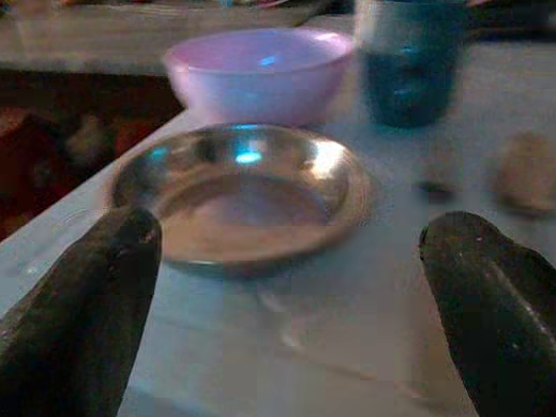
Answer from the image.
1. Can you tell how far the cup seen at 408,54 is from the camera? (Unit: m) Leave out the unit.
0.300
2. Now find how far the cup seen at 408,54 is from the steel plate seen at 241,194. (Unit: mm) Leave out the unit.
154
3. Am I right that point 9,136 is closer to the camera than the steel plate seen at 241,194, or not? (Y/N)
N
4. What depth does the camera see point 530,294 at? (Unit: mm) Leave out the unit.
69
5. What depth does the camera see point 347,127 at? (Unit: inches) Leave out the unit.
13.2
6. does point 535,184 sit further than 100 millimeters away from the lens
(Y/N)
Y
